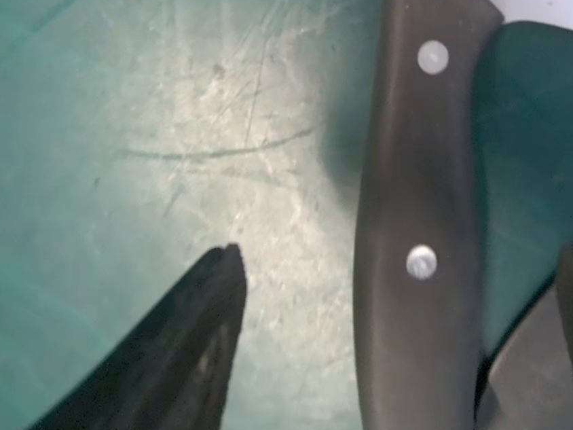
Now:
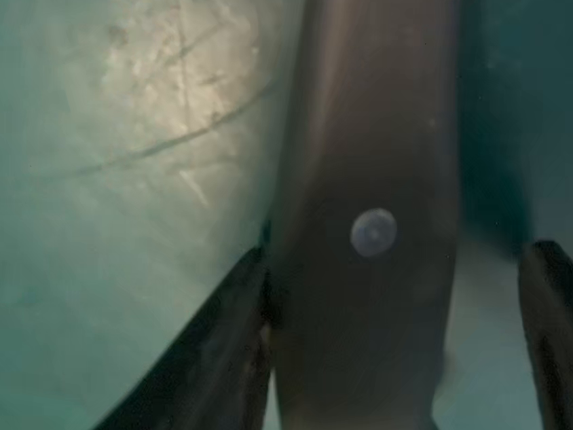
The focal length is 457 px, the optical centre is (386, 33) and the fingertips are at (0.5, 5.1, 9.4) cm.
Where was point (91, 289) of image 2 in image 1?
[146, 243]
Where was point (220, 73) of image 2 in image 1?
[276, 113]
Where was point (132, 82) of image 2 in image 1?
[218, 104]
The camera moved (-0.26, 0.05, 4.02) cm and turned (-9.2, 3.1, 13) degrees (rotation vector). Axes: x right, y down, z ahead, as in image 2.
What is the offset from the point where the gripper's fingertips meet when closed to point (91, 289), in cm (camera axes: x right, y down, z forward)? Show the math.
Same point in image 1: (146, 243)
Lens distortion: small
Corrected for the turn = (146, 243) rotated by (9.2, -3.1, -13) degrees = (175, 212)
Parallax in x = 175 − 91 = 84 px
Pixels from centre = 175 − 386 = -211 px
Depth = (focal length × move right − pixels from centre × move ahead) / parallax = (457 × (-0.26) − (-211) × 4.02) / 84 = (-118.82 − (-848.22)) / 84 = 729.4 / 84 = 8.7 cm
Right of the camera ≈ -5.6 cm
Down from the camera ≈ 4.6 cm
From the fingertips = (right, down, depth) − fingertips = (-5.6, 4.6, 8.7) − (0.5, 5.1, 9.4) = (-6.1, -0.5, -0.7) cm
Between the fingers? no
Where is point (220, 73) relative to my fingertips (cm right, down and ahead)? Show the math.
Same point in image 1: (276, 113)
Lens distortion: small
Corrected for the turn = (276, 113) rotated by (9.2, -3.1, -13) degrees = (265, 65)
Parallax in x = 265 − 220 = 45 px
Pixels from centre = 265 − 386 = -121 px
Depth = (focal length × move right − pixels from centre × move ahead) / parallax = (457 × (-0.26) − (-121) × 4.02) / 45 = (-118.82 − (-486.42)) / 45 = 367.6 / 45 = 8.2 cm
Right of the camera = (x − centre x) × depth / focal length = (220 − 386) × 8.2 / 457 = -3.0 cm
Down from the camera = (y − centre y) × depth / focal length = (73 − 33) × 8.2 / 457 = 0.7 cm
From the fingertips = (right, down, depth) − fingertips = (-3.0, 0.7, 8.2) − (0.5, 5.1, 9.4) = (-3.5, -4.4, -1.2) cm
Between the fingers? no
